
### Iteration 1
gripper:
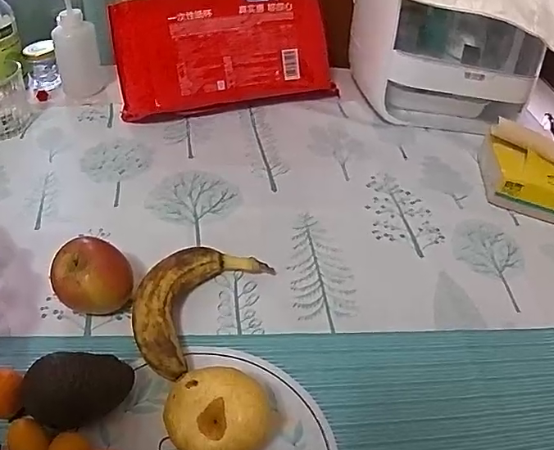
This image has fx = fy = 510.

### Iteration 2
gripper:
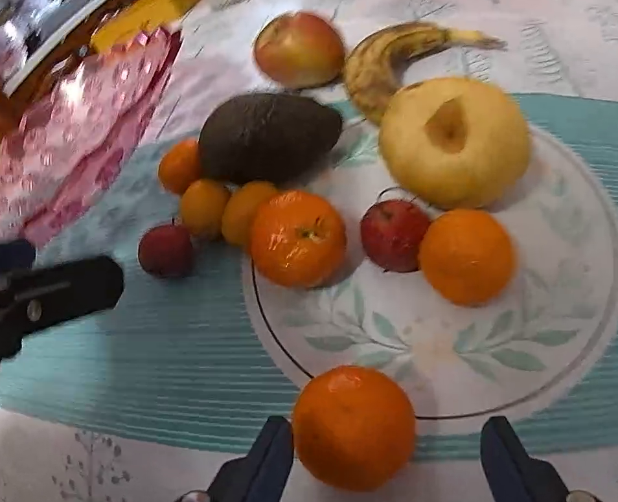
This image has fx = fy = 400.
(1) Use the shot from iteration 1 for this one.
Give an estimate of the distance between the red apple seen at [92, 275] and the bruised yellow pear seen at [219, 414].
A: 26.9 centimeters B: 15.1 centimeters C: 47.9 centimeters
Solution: B: 15.1 centimeters
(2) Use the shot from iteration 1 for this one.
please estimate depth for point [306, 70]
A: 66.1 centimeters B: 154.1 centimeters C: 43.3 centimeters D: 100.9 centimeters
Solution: A: 66.1 centimeters
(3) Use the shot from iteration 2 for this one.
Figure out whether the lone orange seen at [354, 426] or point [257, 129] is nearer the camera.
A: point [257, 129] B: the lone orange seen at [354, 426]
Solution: B: the lone orange seen at [354, 426]
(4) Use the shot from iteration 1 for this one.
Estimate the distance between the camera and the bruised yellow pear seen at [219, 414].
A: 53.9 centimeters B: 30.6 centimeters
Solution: B: 30.6 centimeters
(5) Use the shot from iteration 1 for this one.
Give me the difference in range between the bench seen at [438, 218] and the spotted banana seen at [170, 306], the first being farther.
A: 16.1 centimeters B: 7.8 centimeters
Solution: A: 16.1 centimeters
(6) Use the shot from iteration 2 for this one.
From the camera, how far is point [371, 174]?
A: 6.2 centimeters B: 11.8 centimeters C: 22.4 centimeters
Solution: C: 22.4 centimeters
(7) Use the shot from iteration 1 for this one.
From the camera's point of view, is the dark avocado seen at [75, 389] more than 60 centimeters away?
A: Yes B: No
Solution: B: No
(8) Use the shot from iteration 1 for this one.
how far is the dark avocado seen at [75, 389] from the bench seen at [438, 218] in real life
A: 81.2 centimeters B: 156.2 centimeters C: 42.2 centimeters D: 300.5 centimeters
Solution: C: 42.2 centimeters
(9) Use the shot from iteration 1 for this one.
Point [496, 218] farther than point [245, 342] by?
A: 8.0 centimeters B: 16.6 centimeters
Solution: B: 16.6 centimeters
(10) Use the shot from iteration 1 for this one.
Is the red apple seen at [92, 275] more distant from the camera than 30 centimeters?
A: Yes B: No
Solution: A: Yes
